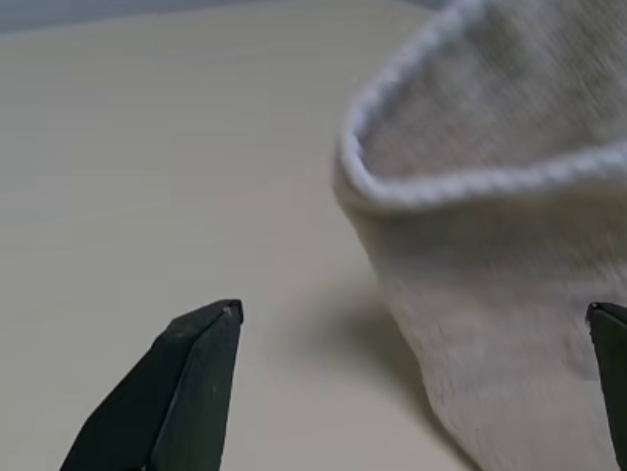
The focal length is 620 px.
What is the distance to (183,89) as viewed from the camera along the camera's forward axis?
744 mm

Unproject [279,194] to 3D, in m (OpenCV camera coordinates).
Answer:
(-0.027, -0.033, 0.517)

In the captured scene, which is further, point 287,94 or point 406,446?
point 287,94

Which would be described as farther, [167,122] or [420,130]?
[167,122]

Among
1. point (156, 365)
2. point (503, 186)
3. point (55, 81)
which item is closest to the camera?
point (156, 365)

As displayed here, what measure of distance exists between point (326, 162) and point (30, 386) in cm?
32.2

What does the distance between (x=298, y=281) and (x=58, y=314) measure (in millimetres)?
150

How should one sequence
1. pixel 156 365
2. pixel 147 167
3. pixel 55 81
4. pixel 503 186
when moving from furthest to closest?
pixel 55 81
pixel 147 167
pixel 503 186
pixel 156 365

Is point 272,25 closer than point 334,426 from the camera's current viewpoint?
No

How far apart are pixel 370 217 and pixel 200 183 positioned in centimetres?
30.1

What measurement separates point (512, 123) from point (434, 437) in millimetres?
154

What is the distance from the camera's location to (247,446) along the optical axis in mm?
296

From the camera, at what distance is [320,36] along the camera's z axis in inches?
37.67

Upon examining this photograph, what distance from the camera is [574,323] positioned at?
30.3 centimetres

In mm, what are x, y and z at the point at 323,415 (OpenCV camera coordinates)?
(5, 92, 311)

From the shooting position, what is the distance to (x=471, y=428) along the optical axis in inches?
11.29

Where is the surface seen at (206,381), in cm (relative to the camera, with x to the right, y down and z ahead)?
(-1.7, 2.4, 9.9)

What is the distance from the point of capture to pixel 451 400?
29.7cm

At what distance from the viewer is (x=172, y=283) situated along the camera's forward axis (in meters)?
0.41

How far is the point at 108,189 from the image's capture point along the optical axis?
0.53 meters

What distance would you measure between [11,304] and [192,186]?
0.596ft

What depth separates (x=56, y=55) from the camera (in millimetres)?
870
